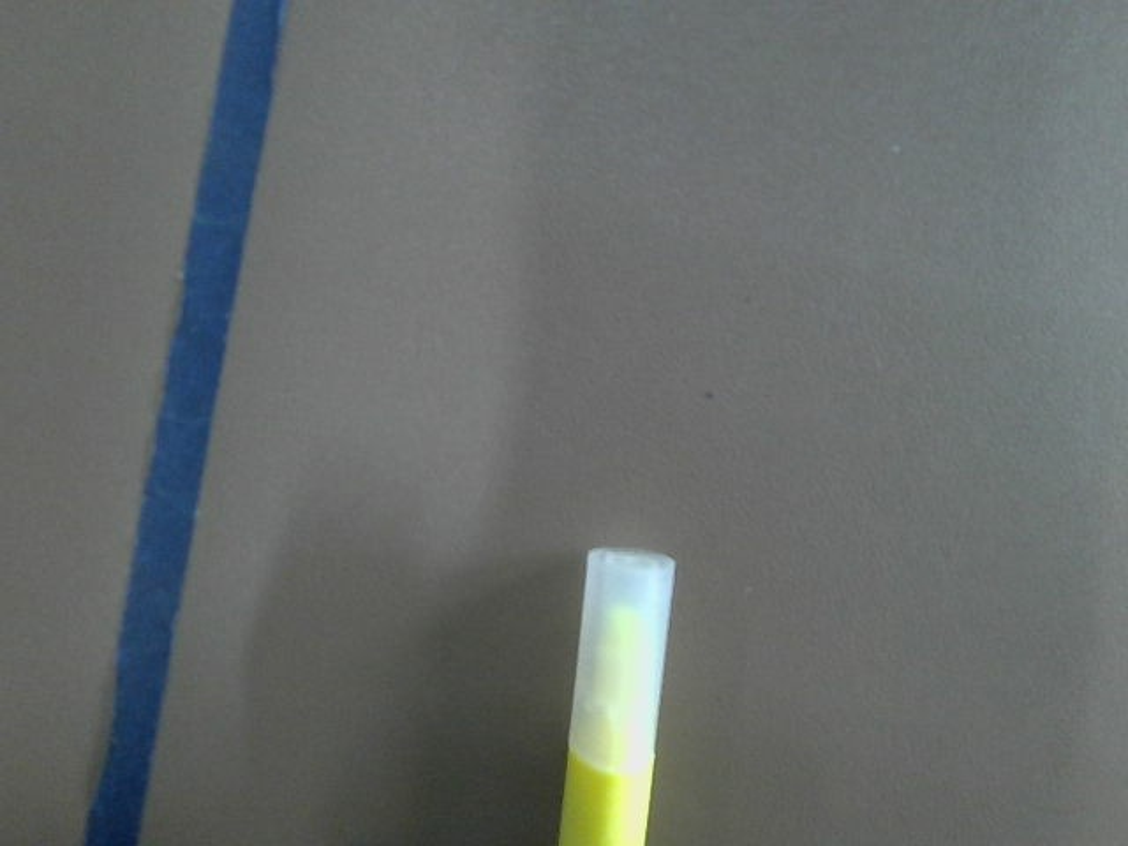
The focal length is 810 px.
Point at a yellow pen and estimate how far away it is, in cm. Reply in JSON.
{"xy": [628, 589], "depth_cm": 14.4}
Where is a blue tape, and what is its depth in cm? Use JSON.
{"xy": [166, 524], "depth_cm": 15.0}
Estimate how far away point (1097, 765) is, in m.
0.16
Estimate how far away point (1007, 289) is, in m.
0.15
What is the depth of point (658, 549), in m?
0.15
